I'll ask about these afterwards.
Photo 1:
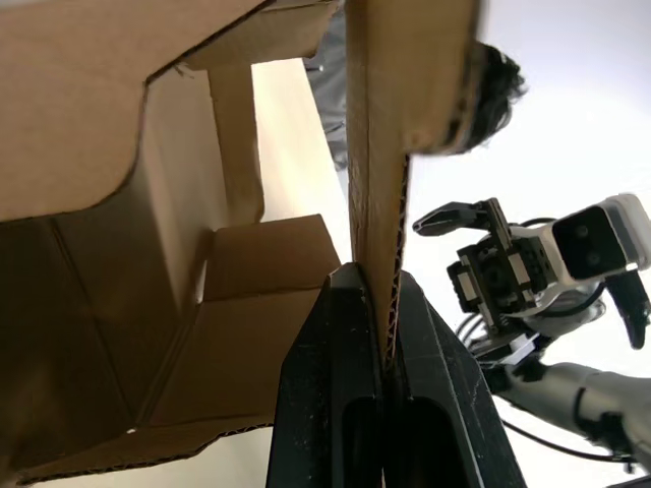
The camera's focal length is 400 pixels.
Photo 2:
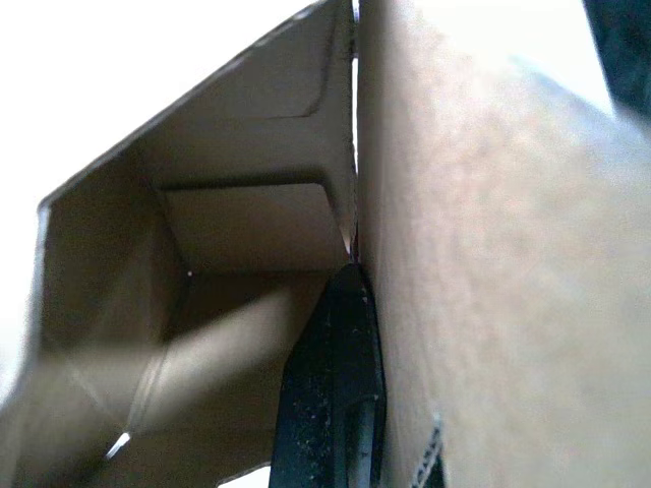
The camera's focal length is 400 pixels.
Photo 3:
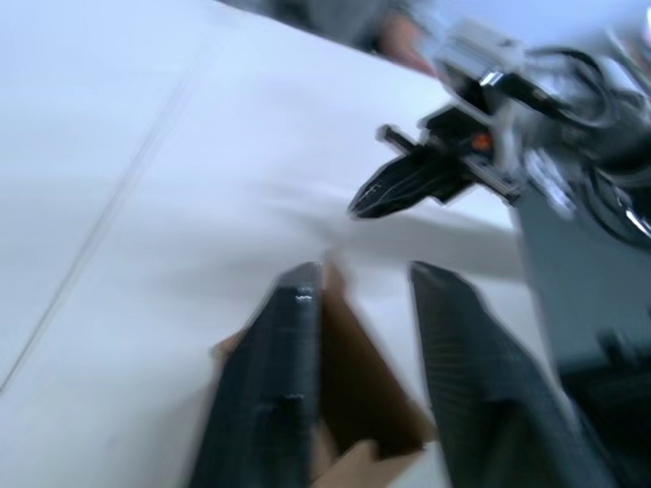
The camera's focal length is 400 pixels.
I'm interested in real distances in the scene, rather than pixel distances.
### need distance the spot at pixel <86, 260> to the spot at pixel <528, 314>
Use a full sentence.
The Euclidean distance from the spot at pixel <86, 260> to the spot at pixel <528, 314> measures 14.4 in.

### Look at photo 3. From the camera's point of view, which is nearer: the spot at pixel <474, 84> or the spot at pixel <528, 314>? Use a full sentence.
Of the spot at pixel <474, 84> and the spot at pixel <528, 314>, the shallower in depth is the spot at pixel <474, 84>.

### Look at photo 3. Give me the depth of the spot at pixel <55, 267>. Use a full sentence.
The camera depth at the spot at pixel <55, 267> is 10.1 in.

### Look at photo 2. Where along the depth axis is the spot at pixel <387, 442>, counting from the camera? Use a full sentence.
From where the picture was taken, the spot at pixel <387, 442> is about 2.5 in away.

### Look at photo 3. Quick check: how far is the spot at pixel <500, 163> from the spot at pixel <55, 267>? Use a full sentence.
A straight line from the spot at pixel <500, 163> to the spot at pixel <55, 267> would be 12.1 in long.

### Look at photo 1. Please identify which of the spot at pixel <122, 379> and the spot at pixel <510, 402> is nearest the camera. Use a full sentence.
Between the spot at pixel <122, 379> and the spot at pixel <510, 402>, the lens is nearest to the spot at pixel <122, 379>.

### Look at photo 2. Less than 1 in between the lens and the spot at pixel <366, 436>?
nope

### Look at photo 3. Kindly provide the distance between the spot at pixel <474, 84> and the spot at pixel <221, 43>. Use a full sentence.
The distance from the spot at pixel <474, 84> to the spot at pixel <221, 43> is 14.4 in.

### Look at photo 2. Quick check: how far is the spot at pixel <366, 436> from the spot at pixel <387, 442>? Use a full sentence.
As the crow flies, the spot at pixel <366, 436> to the spot at pixel <387, 442> is 0.3 in.

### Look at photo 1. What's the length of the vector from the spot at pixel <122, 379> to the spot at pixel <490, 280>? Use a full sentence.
The vector from the spot at pixel <122, 379> to the spot at pixel <490, 280> has a length of 8.7 in.

